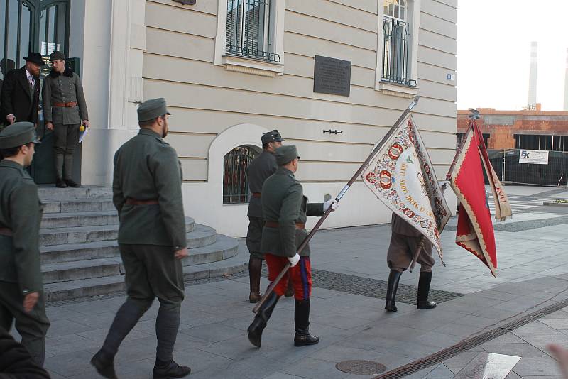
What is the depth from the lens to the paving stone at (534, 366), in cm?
525.8
